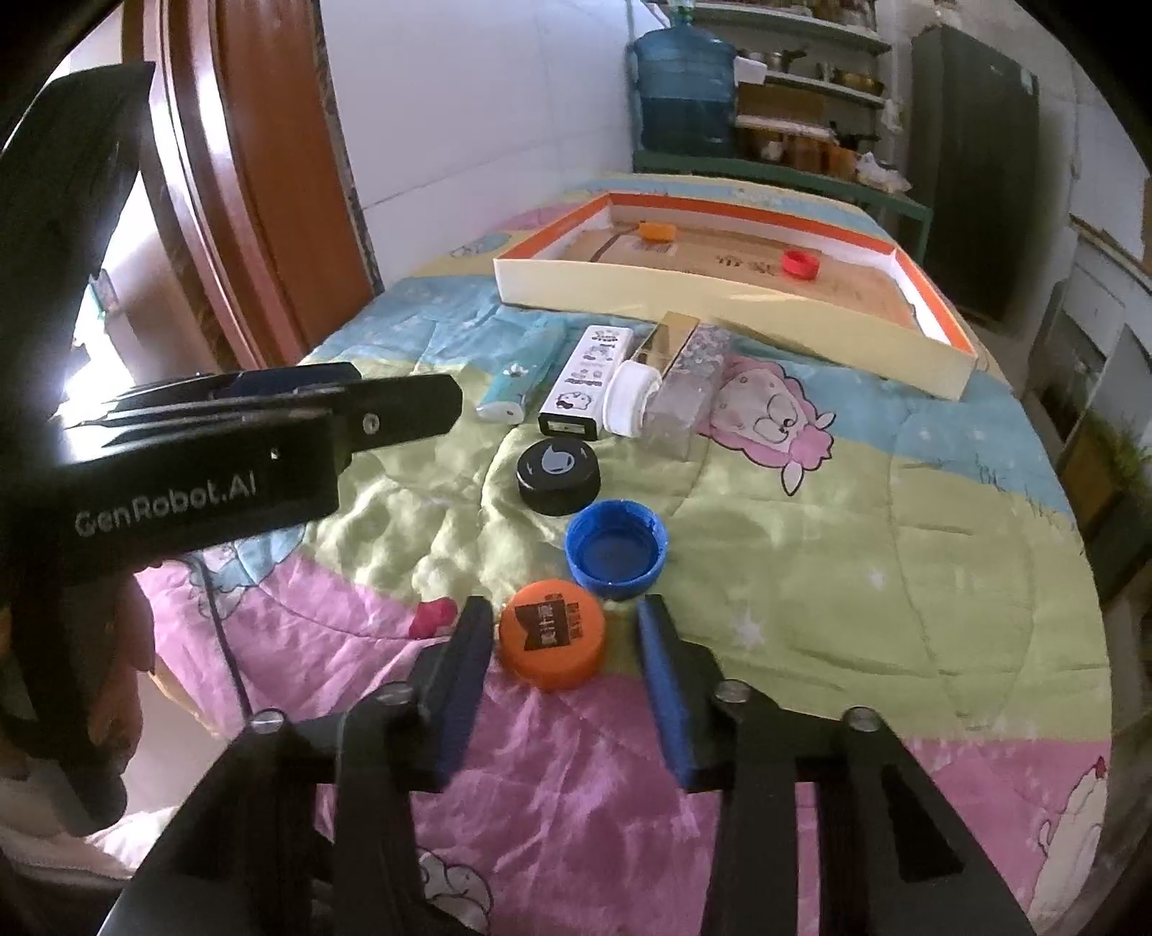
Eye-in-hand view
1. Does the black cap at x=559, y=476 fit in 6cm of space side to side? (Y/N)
Y
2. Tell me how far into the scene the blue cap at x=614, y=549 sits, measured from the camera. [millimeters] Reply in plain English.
Seen from the camera, the blue cap at x=614, y=549 lies at a depth of 140mm.
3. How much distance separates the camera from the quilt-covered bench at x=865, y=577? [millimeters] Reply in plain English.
Measured from the camera, the quilt-covered bench at x=865, y=577 is 125mm away.
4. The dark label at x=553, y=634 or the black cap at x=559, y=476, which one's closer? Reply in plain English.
Looking at the black cap at x=559, y=476 and the dark label at x=553, y=634, what sits nearer the lens is the dark label.
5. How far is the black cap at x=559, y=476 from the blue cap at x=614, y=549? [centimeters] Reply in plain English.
The segment joining the black cap at x=559, y=476 and the blue cap at x=614, y=549 has a length of 3.2cm.
